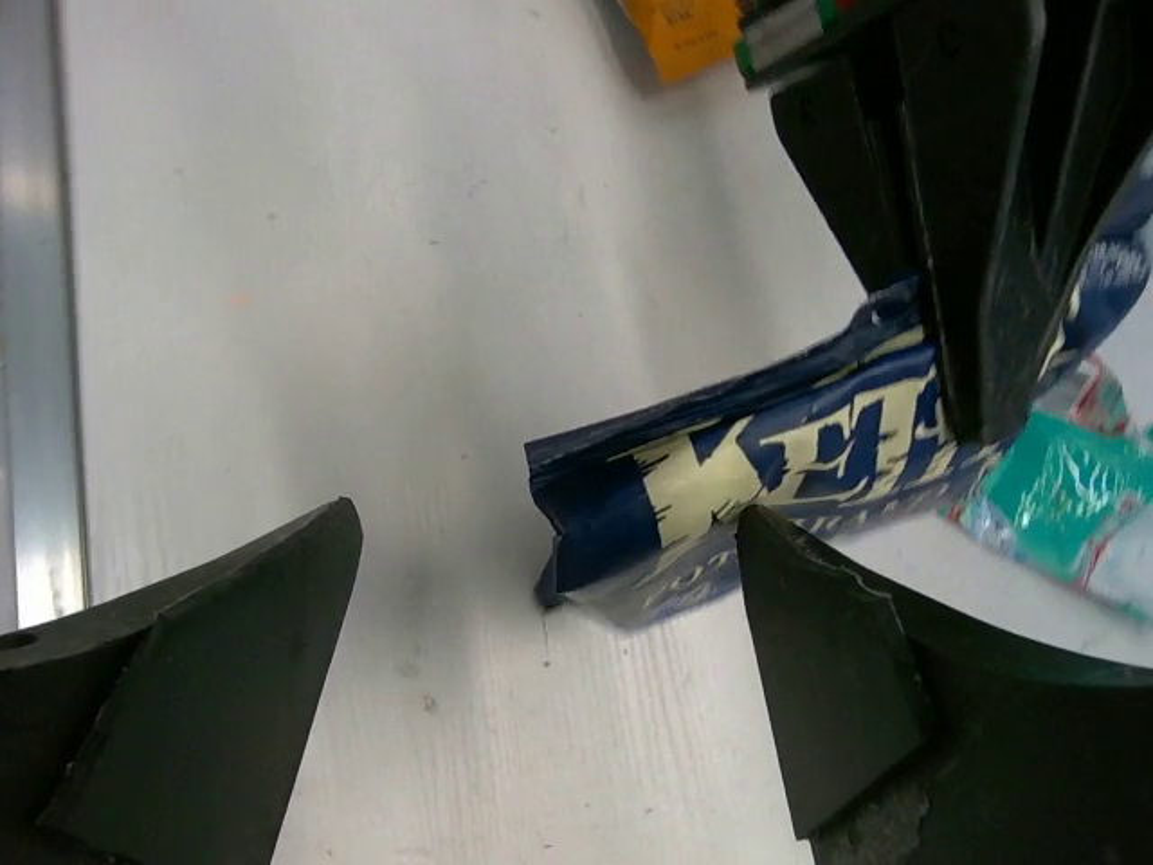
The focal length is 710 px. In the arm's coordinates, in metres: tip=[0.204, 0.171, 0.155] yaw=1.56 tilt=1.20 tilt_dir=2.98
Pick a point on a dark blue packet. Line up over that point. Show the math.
Dark blue packet: at (831, 437)
Spot straight below the gripper: (547, 521)
Offset right in the picture ≈ 0.042 m
Offset up in the picture ≈ 0.011 m
Picture right, in the arm's axes = (cos(yaw), sin(yaw)) = (cos(1.56), sin(1.56)) = (0.011, 1.000)
Picture up, in the arm's axes = (-sin(yaw), cos(yaw)) = (-1.000, 0.011)
Move = offset right × picture right + offset up × picture up = 0.042 × (0.011, 1.000) + 0.011 × (-1.000, 0.011) = (-0.011, 0.042) m
Goal = tip + move = (0.204, 0.171) + (-0.011, 0.042) = (0.193, 0.213) m
Distance to move = √((-0.011)² + 0.042²) = 0.043 m
Already lined up (within 0.02 m)? 0.043 ≥ 0.02, so no
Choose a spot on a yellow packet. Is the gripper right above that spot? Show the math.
Yellow packet: at (690, 35)
Spot straight below the gripper: (547, 521)
Offset right in the picture ≈ 0.107 m
Offset up in the picture ≈ 0.270 m
Picture right, in the arm's axes = (cos(yaw), sin(yaw)) = (cos(1.56), sin(1.56)) = (0.011, 1.000)
Picture up, in the arm's axes = (-sin(yaw), cos(yaw)) = (-1.000, 0.011)
Move = offset right × picture right + offset up × picture up = 0.107 × (0.011, 1.000) + 0.270 × (-1.000, 0.011) = (-0.269, 0.110) m
Goal = tip + move = (0.204, 0.171) + (-0.269, 0.110) = (-0.065, 0.281) m
Distance to move = √((-0.269)² + 0.110²) = 0.291 m
Lined up (within 0.02 m)? 0.291 ≥ 0.02, so no
